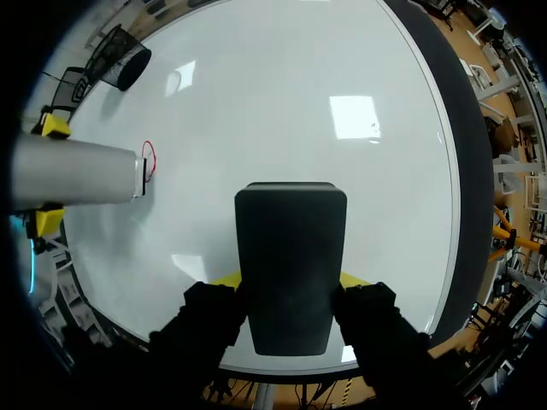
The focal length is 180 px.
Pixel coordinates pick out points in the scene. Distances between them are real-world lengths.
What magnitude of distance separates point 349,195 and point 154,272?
237mm

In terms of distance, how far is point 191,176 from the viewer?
0.502ft

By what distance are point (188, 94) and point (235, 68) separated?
5.7 cm

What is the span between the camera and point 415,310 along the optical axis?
0.488ft

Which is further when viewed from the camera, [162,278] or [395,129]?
[162,278]

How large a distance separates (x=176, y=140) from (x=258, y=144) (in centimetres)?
9.0

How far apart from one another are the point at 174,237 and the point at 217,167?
8.8 cm

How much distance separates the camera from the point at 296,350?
3.35 inches

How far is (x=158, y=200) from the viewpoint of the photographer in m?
0.159

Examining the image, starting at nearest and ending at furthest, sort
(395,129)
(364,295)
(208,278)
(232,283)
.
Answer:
(364,295), (232,283), (395,129), (208,278)

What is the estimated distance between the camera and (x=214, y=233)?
6.15 inches

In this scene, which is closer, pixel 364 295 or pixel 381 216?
pixel 364 295

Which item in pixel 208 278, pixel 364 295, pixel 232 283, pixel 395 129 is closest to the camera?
pixel 364 295

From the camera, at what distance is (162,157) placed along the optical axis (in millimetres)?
154

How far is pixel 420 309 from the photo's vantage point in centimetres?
14.8

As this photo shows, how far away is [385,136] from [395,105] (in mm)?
39

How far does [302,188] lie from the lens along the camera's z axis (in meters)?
0.075

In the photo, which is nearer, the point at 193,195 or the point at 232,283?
the point at 232,283

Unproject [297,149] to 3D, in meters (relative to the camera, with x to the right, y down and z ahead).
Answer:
(0.009, -0.046, 0.144)

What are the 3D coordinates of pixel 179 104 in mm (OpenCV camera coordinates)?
(-114, -109, 147)

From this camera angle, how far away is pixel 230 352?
0.573ft

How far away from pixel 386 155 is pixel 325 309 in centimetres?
13.3

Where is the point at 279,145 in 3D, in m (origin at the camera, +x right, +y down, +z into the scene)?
(-0.005, -0.050, 0.144)
